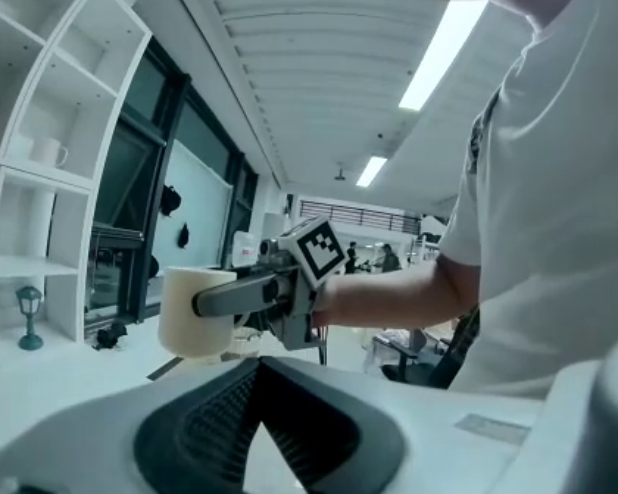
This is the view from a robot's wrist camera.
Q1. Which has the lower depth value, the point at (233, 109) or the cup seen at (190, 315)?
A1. the cup seen at (190, 315)

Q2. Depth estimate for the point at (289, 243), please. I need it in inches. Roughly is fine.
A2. 10 in

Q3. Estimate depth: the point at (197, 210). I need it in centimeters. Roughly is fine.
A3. 238 cm

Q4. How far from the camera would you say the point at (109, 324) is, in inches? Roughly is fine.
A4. 45 in

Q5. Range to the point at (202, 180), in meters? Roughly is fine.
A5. 2.38 m

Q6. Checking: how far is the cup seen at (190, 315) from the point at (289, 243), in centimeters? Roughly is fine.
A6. 13 cm

